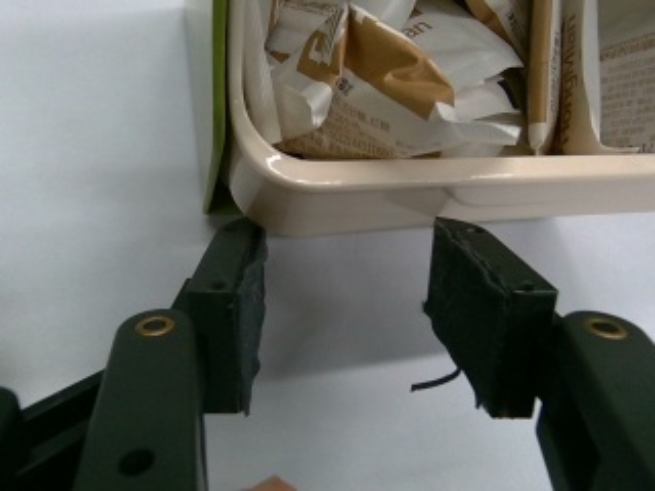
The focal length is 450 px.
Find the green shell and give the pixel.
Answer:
(217,101)

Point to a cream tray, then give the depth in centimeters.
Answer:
[473, 189], 9.8 centimeters

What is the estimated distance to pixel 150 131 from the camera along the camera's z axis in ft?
0.515

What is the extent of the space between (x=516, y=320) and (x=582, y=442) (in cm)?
1.9

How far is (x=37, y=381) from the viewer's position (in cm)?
10.8

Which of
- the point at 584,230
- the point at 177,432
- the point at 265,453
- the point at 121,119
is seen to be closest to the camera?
the point at 177,432

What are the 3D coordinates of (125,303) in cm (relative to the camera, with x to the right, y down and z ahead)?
(-5.7, 1.7, 12.3)

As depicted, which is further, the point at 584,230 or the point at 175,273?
the point at 584,230

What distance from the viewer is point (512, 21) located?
120 millimetres

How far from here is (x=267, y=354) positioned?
0.411 feet

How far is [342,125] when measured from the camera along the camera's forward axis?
3.39 inches

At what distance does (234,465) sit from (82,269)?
2.75 inches

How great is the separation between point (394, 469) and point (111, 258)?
0.099 meters

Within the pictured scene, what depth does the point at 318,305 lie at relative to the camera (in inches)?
5.38

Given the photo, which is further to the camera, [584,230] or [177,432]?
[584,230]

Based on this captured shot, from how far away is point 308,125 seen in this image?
8.4cm

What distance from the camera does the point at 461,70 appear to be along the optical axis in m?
0.113

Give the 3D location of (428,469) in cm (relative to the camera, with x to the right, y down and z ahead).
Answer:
(2.7, 6.0, 11.9)

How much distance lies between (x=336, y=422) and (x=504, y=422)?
0.050 metres
